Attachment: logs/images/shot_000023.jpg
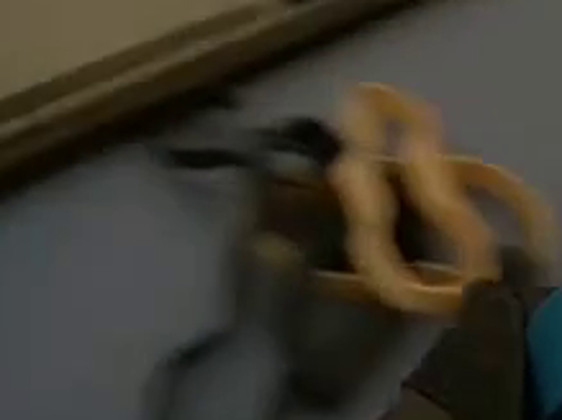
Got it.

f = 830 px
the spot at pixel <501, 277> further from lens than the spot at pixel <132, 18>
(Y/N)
N

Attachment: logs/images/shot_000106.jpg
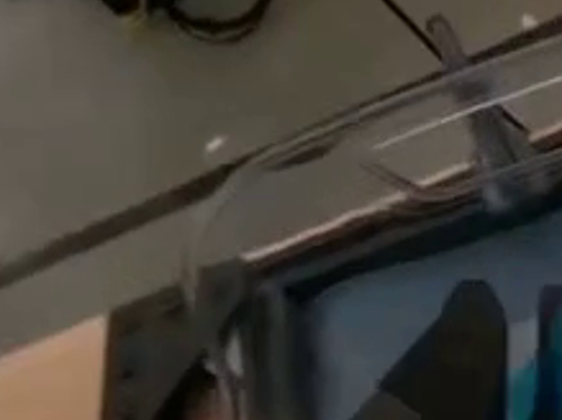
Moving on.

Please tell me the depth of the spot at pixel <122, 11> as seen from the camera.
approximately 2.288 m

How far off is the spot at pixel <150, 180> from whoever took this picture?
approximately 1.931 m

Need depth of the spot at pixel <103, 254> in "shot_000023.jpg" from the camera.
approximately 0.366 m

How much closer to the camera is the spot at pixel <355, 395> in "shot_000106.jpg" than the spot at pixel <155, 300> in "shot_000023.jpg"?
0.056 m

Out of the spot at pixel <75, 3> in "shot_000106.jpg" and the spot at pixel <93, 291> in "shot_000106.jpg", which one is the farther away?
the spot at pixel <75, 3> in "shot_000106.jpg"

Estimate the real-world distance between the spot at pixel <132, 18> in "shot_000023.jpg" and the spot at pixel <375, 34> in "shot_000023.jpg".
approximately 1.546 m

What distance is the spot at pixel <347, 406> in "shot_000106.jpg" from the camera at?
approximately 0.292 m

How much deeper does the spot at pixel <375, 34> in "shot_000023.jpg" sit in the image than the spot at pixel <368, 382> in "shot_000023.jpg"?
approximately 0.164 m

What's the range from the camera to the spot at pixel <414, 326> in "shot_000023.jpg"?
approximately 0.336 m

